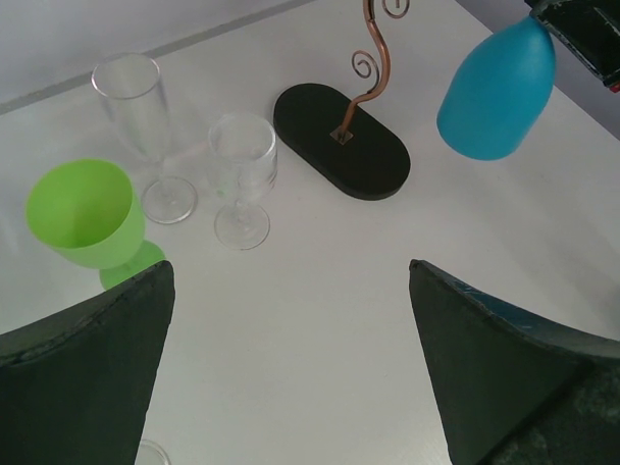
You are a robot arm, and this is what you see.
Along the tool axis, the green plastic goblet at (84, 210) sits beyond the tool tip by 16 cm.
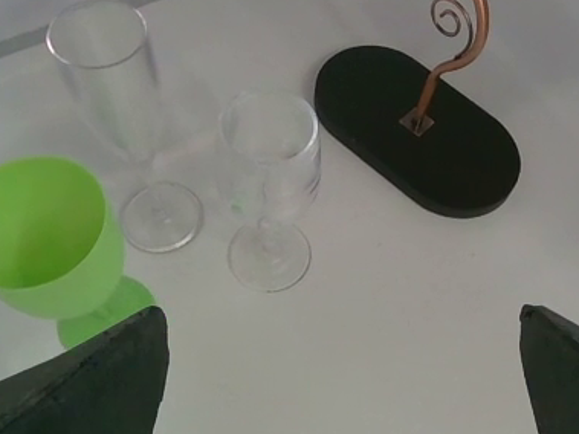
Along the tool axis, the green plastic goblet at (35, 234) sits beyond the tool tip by 16 cm.
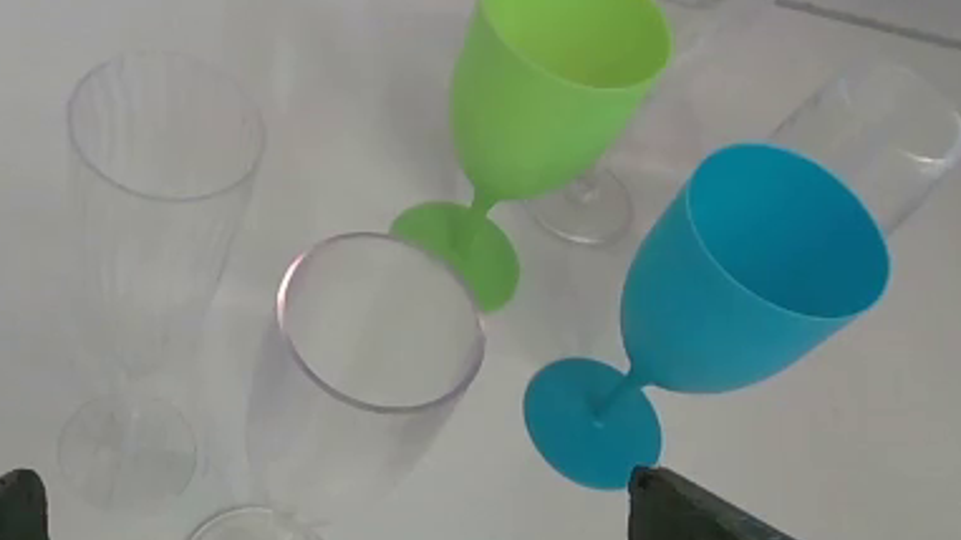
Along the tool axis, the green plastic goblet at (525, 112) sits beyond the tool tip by 25 cm.
